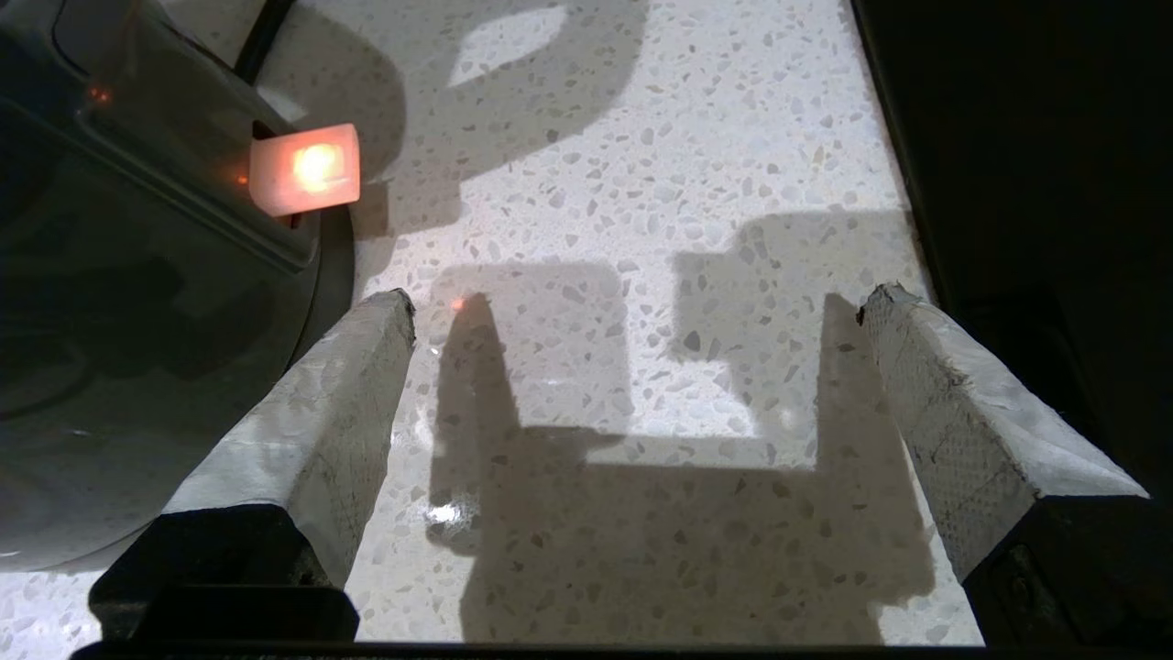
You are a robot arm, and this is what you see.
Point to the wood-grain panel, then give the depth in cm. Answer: I can't answer that: there isn't a wood-grain panel in the photo.
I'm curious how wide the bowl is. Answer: I can't find the bowl in this picture.
